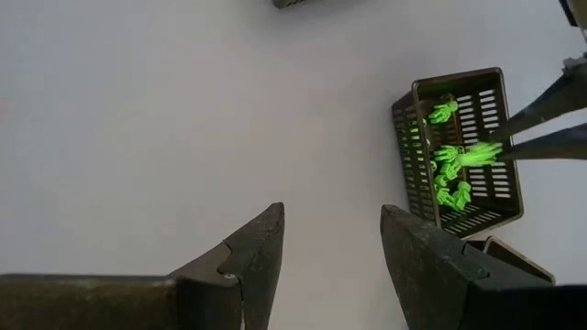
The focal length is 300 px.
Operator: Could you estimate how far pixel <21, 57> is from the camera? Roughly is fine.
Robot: 22 cm
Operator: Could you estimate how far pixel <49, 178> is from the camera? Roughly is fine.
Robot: 22 cm
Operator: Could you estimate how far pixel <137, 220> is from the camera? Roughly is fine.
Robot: 24 cm
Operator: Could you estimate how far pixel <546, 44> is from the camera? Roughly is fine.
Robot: 39 cm
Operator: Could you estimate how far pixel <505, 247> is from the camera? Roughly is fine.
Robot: 30 cm
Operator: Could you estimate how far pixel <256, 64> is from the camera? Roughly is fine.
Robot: 27 cm
